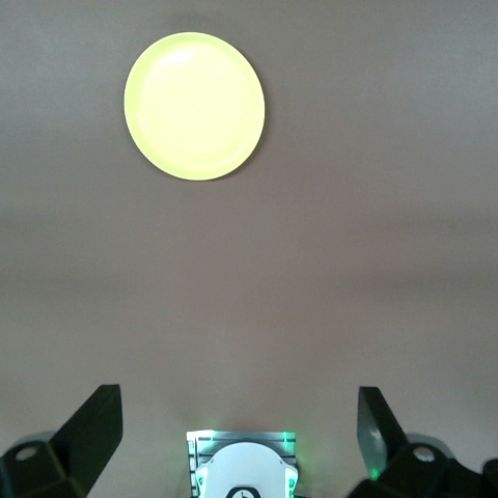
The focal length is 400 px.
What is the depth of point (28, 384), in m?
0.686
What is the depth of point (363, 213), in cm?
58.8
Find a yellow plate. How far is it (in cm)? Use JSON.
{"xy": [193, 99], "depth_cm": 53.6}
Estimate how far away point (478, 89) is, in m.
0.534
